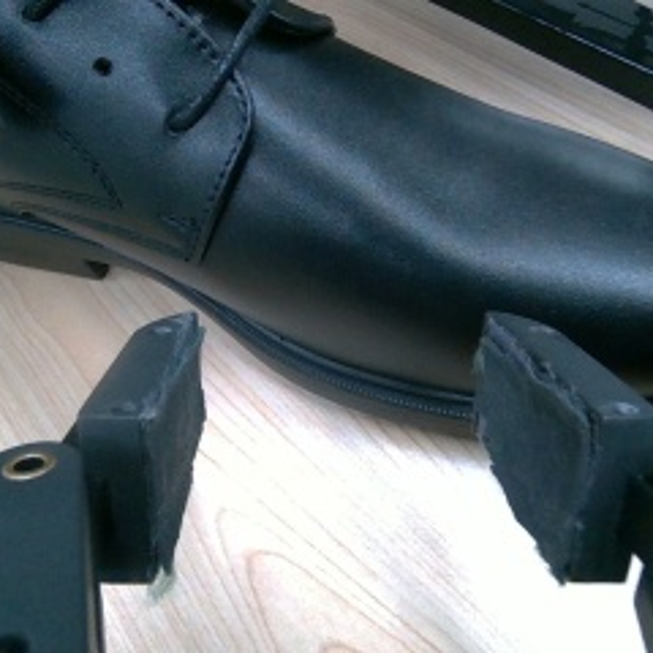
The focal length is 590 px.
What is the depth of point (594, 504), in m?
0.072
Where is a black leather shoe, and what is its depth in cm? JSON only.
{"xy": [183, 142], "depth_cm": 14.3}
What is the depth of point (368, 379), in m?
0.159
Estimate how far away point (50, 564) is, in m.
0.053
